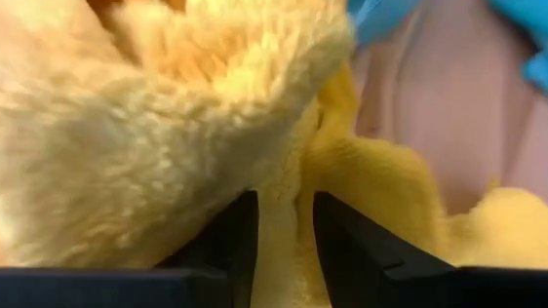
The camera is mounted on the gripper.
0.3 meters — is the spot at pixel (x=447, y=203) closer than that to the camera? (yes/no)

Yes.

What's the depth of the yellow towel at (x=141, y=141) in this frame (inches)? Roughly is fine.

3 inches.

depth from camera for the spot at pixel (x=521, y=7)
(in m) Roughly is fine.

0.20 meters.

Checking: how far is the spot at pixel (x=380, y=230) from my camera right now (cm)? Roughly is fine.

8 centimeters.

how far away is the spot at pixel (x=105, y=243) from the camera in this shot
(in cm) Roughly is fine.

7 centimeters.

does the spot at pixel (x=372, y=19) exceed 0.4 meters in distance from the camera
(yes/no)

No.

